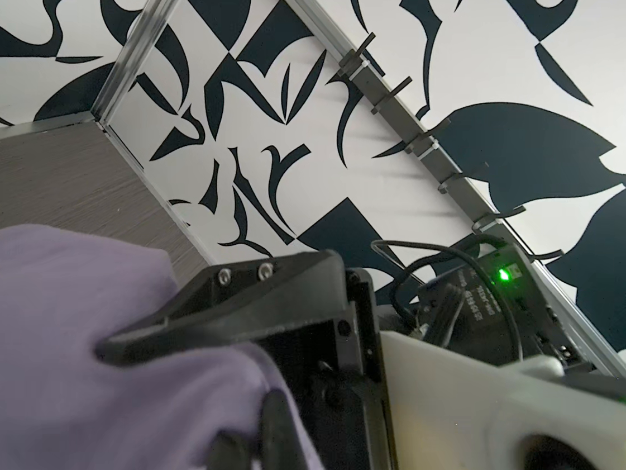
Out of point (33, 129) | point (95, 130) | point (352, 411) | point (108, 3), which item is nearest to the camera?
point (352, 411)

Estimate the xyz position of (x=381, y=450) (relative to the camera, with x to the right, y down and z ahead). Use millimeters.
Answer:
(21, 68, 139)

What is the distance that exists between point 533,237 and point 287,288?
0.610 metres

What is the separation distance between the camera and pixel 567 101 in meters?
0.549

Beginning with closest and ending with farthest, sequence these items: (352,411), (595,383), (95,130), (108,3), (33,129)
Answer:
(595,383), (352,411), (108,3), (33,129), (95,130)

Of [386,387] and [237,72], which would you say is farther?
[237,72]

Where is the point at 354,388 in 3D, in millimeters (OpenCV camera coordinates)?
(13, 49, 140)

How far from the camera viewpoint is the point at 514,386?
115 millimetres

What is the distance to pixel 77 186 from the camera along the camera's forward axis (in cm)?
60.0

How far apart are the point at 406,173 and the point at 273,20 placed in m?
0.326

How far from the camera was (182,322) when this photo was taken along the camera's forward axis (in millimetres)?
99

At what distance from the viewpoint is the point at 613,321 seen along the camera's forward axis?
0.649 metres

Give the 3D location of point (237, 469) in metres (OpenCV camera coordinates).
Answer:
(-0.014, 0.039, 0.069)

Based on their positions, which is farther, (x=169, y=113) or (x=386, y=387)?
(x=169, y=113)

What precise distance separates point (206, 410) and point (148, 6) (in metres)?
0.744

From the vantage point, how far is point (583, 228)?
60.8 cm

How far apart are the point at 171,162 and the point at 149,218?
0.139 meters

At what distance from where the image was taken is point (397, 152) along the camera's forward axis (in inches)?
24.93

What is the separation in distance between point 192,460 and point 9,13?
0.602m

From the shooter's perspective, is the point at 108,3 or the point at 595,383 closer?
the point at 595,383

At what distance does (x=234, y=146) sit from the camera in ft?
2.328

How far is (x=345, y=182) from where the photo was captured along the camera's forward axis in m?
0.677

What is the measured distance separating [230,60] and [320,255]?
612mm
